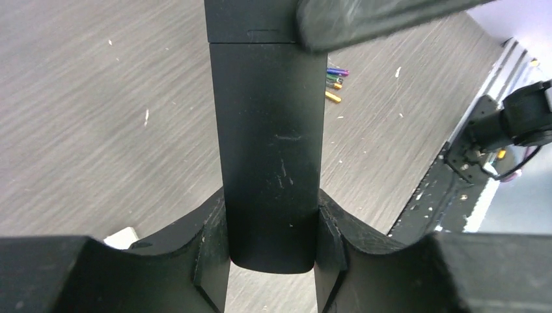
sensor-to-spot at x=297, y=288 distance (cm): 37.9
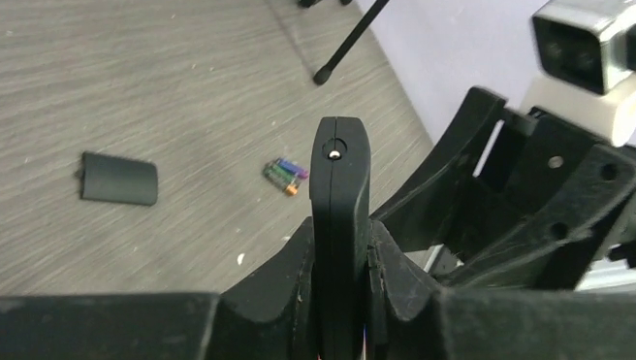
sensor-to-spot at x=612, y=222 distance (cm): 17.4
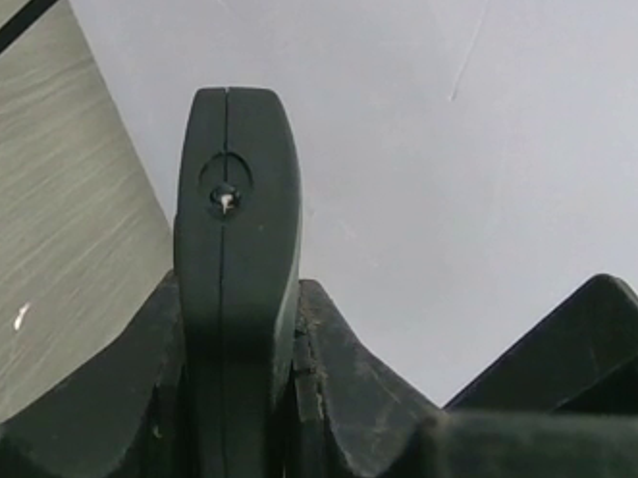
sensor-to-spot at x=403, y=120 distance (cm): 81.7
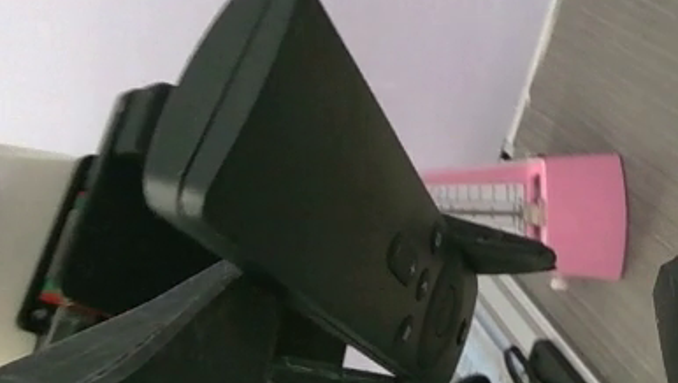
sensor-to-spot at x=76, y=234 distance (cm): 20.3
